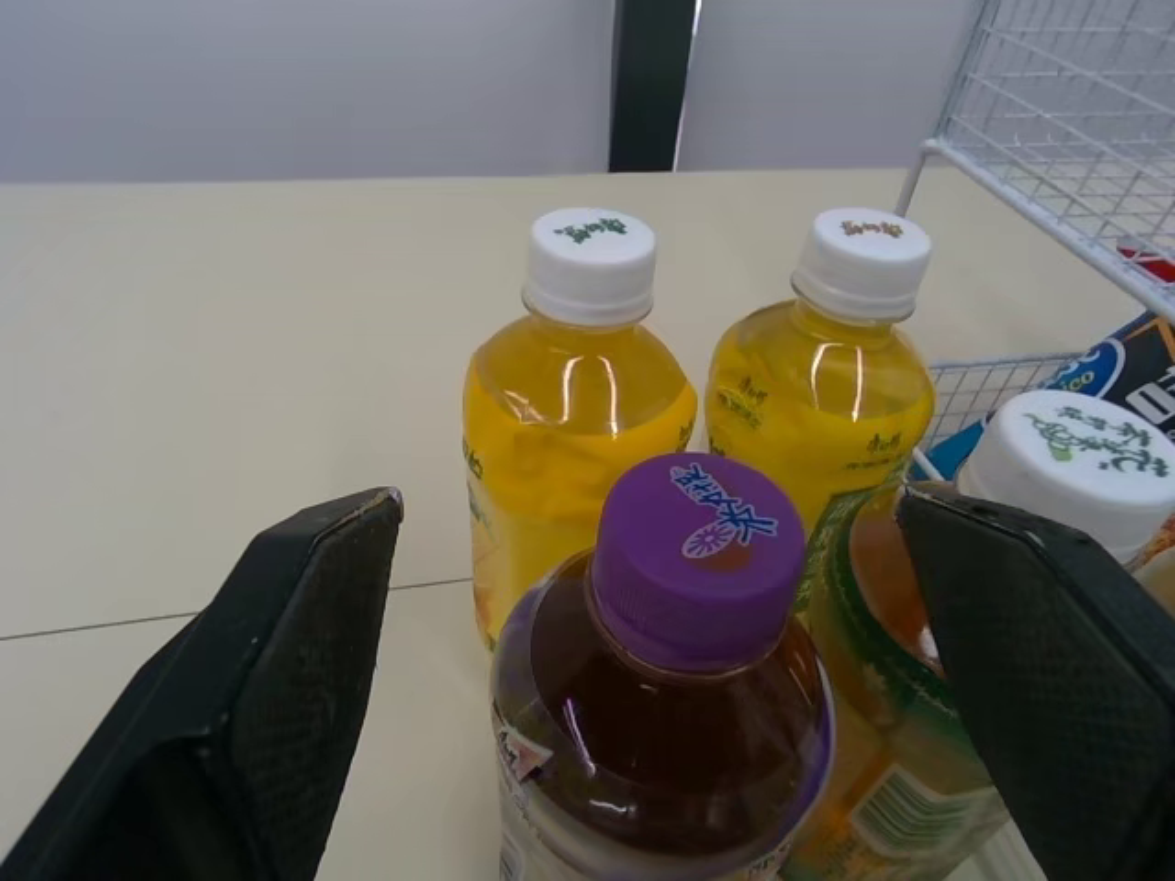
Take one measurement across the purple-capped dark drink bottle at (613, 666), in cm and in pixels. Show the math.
Physical size ≈ 5.5 cm
Edges: (494, 666), (821, 666)
Apparent size = 821 - 494 = 327 px
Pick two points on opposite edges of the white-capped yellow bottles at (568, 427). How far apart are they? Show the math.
Physical size ≈ 5.8 cm
Edges: (463, 427), (693, 427)
Apparent size = 693 - 463 = 230 px
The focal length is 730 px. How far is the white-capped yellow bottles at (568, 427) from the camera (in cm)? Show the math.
Distance from the camera = focal length · physical size / apparent size = 730 · 5.8 / 230 = 18.4 cm
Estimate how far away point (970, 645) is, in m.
0.084
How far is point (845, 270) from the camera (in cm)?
17.0
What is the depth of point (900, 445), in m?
0.185
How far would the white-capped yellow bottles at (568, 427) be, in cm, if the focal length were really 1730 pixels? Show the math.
Distance from the camera = focal length · physical size / apparent size = 1730 · 5.8 / 230 = 43.6 cm
